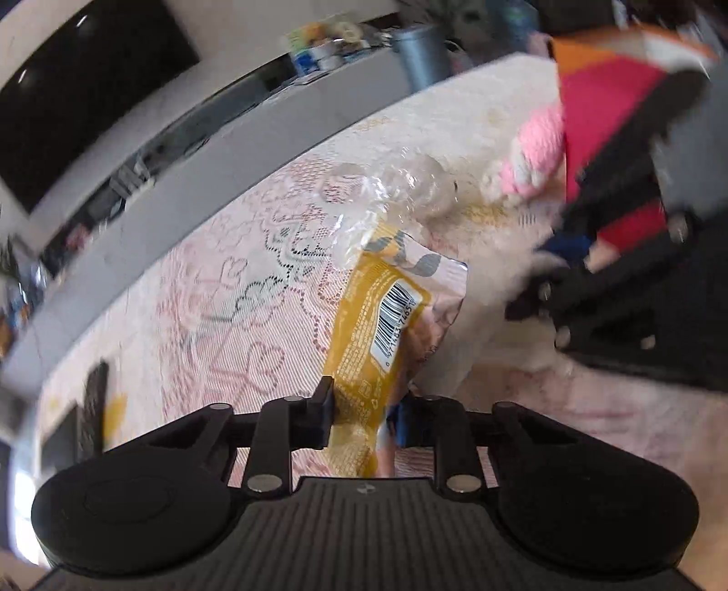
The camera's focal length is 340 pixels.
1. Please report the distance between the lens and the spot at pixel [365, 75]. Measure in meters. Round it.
It's roughly 1.39 meters from the lens.
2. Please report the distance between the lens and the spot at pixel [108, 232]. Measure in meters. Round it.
It's roughly 1.21 meters from the lens.
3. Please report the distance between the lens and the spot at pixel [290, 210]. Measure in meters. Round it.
It's roughly 0.36 meters from the lens.
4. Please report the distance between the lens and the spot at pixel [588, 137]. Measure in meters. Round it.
It's roughly 0.16 meters from the lens.
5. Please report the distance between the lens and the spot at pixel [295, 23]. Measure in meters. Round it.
It's roughly 1.26 meters from the lens.
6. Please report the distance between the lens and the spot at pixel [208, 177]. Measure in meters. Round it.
It's roughly 1.34 meters from the lens.
